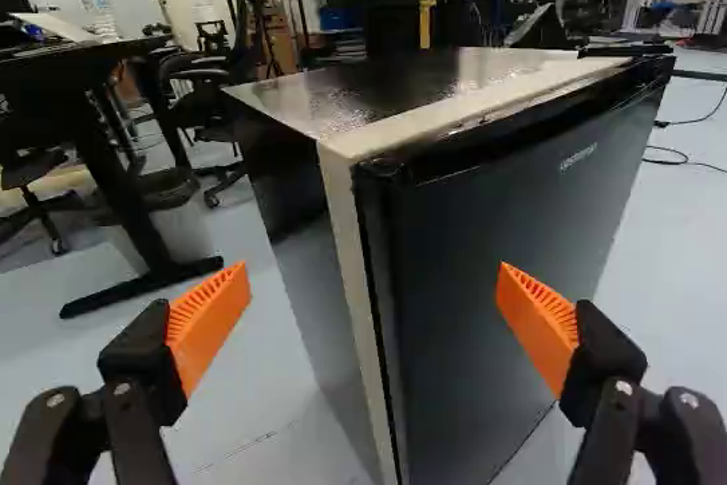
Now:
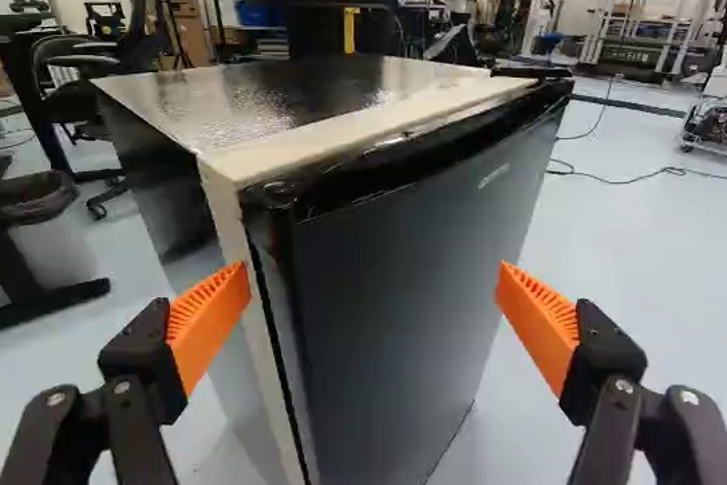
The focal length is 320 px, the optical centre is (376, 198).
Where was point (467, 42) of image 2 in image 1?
[556, 22]
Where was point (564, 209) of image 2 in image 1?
[673, 204]
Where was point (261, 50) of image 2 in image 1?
[341, 51]
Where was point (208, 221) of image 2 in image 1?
[318, 199]
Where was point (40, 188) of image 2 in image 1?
[173, 180]
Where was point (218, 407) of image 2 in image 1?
[309, 373]
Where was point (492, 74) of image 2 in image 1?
[579, 55]
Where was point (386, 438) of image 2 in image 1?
[464, 406]
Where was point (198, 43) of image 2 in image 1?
[287, 51]
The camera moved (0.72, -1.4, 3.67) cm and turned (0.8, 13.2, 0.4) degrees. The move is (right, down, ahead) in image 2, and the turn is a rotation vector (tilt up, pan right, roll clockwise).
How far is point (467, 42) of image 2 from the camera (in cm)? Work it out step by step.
Same point in image 1: (556, 22)
Lens distortion: small
Corrected for the turn = (556, 22) rotated by (-0.8, -13.2, -0.4) degrees = (467, 43)
Disparity in y = 43 - 42 = 1 px, too small to triangulate
Estimated depth ≈ 511.1 cm
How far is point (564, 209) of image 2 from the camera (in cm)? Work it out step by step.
Same point in image 1: (673, 204)
Lens distortion: small
Corrected for the turn = (673, 204) rotated by (-0.8, -13.2, -0.4) degrees = (558, 206)
Disparity in x = 558 - 564 = -6 px, too small to triangulate
Estimated depth ≈ 168.0 cm
